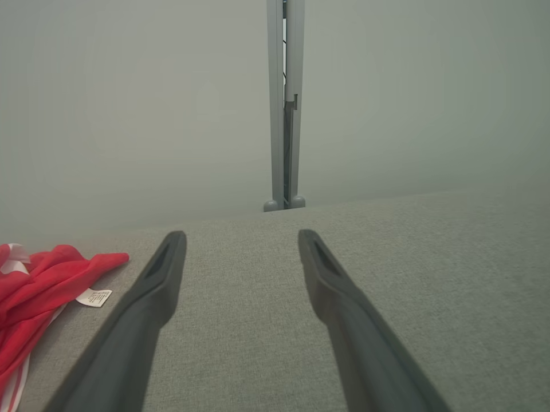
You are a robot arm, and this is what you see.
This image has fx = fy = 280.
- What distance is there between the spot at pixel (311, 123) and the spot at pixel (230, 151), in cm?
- 21 cm
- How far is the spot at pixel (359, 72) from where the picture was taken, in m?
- 0.66 m
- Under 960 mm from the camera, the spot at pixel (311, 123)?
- yes
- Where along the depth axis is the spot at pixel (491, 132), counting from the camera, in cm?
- 78 cm
